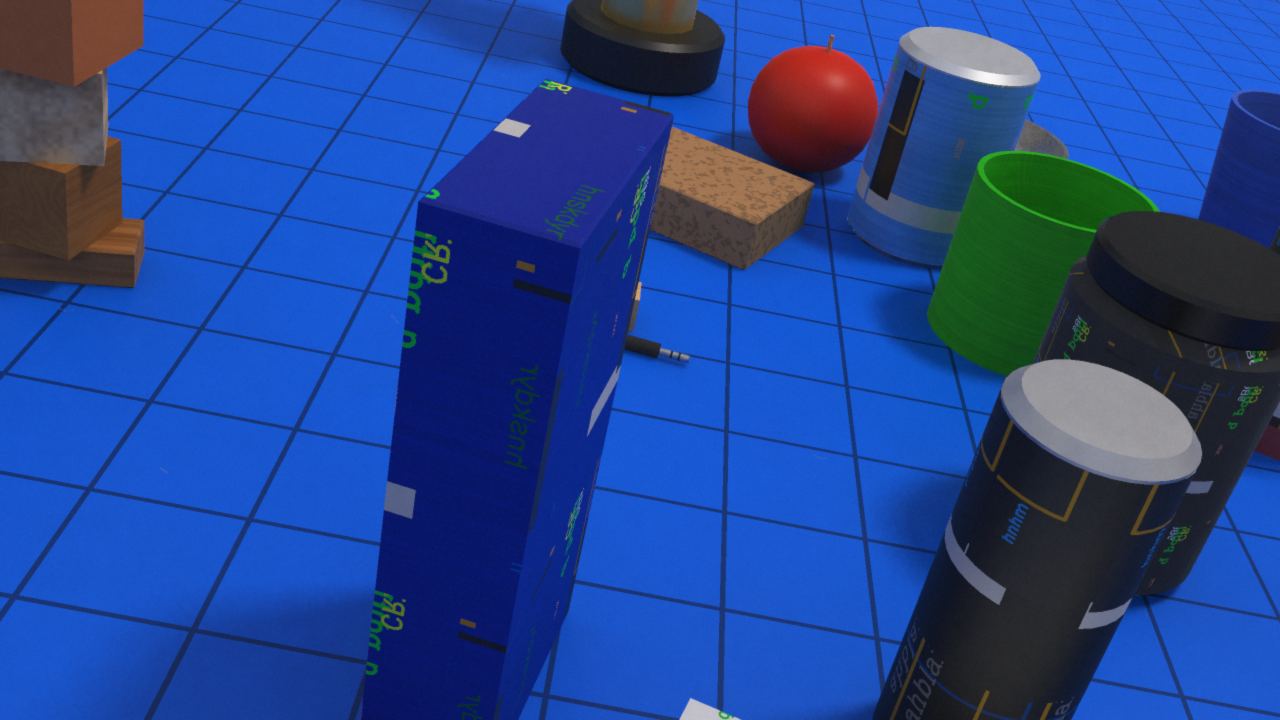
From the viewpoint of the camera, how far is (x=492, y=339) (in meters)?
0.296

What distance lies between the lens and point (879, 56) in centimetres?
102.4

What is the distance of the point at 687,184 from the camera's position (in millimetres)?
688

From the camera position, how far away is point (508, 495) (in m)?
0.315

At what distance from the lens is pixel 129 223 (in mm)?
569

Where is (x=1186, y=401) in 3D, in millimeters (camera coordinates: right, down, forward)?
(185, 14, 456)

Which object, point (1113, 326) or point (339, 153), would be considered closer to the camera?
point (1113, 326)

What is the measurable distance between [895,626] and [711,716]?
112mm

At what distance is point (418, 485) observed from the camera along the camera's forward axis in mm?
321

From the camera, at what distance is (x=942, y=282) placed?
0.657 metres

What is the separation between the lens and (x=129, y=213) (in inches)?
24.09

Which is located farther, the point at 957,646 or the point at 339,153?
the point at 339,153

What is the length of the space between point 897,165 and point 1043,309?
124 mm

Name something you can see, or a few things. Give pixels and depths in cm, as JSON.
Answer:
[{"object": "mug", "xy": [1019, 252], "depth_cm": 61.0}, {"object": "block", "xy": [53, 120], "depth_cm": 51.2}]

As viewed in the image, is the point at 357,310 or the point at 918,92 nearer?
the point at 357,310

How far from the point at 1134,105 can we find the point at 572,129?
82.5 centimetres

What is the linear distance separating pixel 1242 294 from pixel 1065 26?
0.818 metres

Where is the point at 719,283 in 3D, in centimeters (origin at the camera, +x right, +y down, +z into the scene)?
(3.9, -3.8, 66.2)
